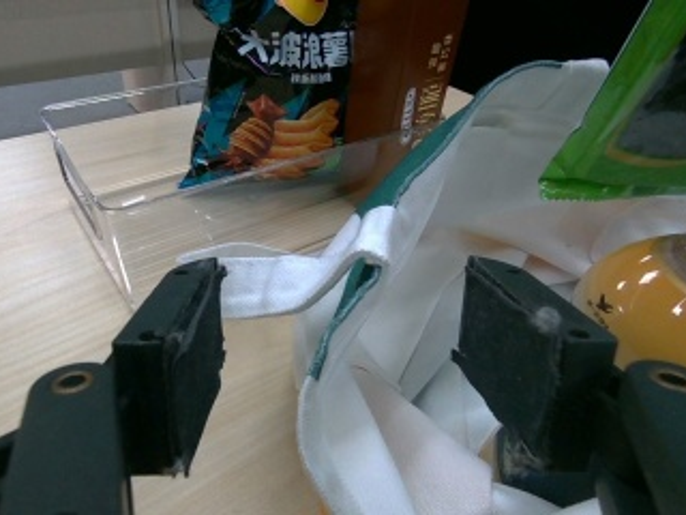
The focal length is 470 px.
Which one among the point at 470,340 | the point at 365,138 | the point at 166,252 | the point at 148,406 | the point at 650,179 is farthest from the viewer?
the point at 365,138

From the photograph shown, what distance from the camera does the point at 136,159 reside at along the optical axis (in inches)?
16.23

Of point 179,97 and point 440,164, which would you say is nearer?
point 440,164

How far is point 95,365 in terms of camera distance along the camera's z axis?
0.068 m

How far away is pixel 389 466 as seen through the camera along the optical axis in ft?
0.505

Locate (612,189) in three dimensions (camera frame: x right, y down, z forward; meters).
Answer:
(0.126, -0.032, 0.228)

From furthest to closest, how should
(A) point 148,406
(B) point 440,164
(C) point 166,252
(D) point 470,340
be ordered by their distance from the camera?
(C) point 166,252 > (B) point 440,164 > (D) point 470,340 > (A) point 148,406

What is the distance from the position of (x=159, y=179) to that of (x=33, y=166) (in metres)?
0.112

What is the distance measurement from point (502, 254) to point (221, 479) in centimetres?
23.0

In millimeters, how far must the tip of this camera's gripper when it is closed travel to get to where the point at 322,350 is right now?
17

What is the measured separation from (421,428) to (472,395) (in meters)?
0.072

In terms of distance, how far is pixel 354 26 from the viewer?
12.48 inches

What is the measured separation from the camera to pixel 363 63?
32.4 cm

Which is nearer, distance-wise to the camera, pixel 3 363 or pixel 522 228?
pixel 3 363

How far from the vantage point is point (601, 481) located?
62mm

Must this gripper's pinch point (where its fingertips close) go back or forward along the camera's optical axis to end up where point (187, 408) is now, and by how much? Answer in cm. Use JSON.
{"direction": "back", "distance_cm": 3.7}

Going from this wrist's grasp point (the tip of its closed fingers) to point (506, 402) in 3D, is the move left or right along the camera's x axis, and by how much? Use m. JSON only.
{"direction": "right", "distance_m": 0.026}

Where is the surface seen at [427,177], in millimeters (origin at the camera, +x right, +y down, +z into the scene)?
(31, -30, 178)

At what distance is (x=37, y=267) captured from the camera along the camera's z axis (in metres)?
0.292

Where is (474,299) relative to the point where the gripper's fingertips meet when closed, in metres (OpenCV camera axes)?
(0.024, 0.000, -0.024)

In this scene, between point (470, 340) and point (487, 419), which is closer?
point (470, 340)

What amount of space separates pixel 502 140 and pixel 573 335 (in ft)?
0.721

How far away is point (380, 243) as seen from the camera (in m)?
0.145

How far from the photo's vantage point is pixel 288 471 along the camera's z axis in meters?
0.214

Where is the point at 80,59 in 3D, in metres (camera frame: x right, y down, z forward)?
(-0.785, -0.594, 1.325)

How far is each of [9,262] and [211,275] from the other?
10.71 inches

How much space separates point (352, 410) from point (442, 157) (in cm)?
10.0
